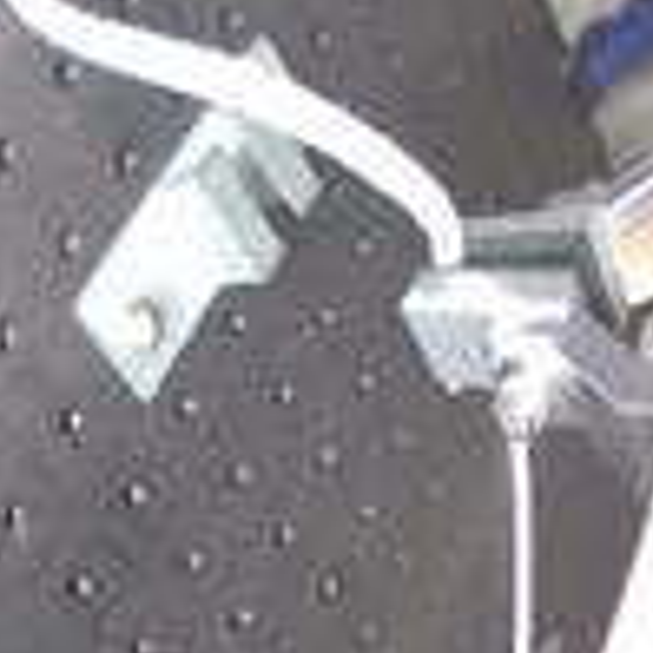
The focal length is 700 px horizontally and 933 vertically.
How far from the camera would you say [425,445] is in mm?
265

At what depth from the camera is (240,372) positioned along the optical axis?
21.2 centimetres

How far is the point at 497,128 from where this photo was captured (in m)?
0.293

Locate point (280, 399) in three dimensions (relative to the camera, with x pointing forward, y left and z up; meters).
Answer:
(0.225, 0.015, -0.017)

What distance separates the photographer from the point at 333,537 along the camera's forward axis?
0.776 feet

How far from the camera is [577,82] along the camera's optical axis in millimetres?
337

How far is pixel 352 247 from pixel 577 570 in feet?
0.642

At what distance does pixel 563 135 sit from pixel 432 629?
0.186 meters

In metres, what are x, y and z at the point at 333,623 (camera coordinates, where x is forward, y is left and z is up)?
(0.237, -0.003, -0.078)

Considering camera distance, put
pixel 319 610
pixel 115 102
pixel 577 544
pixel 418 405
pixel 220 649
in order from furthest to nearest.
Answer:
pixel 577 544 > pixel 418 405 > pixel 319 610 > pixel 220 649 > pixel 115 102

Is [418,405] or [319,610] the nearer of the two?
[319,610]

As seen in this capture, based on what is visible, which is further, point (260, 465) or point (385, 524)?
point (385, 524)

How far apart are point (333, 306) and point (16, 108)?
0.371 ft

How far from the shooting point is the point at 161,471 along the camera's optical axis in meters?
0.195

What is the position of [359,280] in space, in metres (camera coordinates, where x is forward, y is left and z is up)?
(0.242, -0.011, 0.012)

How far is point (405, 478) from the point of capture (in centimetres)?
25.9

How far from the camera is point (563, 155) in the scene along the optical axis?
0.328 metres

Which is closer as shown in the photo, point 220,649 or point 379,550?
point 220,649

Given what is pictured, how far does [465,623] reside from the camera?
0.285 meters

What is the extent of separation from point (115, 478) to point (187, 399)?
0.028 m

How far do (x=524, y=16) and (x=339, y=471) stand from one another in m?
0.183

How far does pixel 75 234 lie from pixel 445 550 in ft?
0.567

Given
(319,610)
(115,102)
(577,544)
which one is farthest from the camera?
(577,544)
